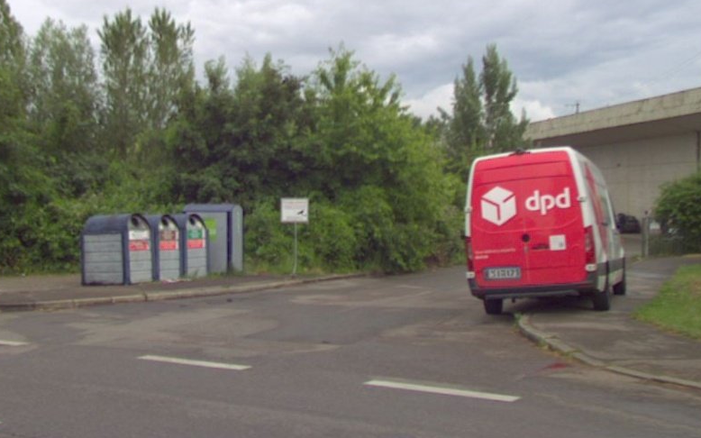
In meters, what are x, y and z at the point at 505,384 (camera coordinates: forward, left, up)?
(9.11, -1.47, -1.57)

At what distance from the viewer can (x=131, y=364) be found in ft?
32.8

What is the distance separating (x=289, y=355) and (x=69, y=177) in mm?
20084

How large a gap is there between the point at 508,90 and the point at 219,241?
27.7m

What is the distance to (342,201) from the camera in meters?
29.8

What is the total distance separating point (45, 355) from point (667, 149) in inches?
2961

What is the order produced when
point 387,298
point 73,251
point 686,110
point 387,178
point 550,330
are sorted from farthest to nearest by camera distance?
point 686,110 → point 387,178 → point 73,251 → point 387,298 → point 550,330

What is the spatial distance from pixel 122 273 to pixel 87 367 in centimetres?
1089

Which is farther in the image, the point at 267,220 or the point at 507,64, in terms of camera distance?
the point at 507,64

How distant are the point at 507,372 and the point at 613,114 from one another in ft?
241

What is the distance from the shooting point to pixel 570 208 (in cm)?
1427

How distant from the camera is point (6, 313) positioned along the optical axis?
1637cm

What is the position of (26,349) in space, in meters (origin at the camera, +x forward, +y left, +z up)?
(11.22, 4.22, -1.66)

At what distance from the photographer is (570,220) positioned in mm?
14232

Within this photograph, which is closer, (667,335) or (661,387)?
(661,387)

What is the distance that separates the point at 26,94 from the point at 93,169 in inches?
133

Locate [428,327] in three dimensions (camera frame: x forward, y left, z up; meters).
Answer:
(14.07, -1.14, -1.62)

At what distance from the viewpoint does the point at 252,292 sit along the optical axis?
20505 mm

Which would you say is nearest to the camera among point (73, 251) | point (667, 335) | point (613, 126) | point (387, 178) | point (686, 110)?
point (667, 335)

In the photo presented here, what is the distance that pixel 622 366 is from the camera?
1001 centimetres

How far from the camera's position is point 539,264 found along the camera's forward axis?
14325mm

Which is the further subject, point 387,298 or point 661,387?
point 387,298

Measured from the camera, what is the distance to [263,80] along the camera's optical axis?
33.5m
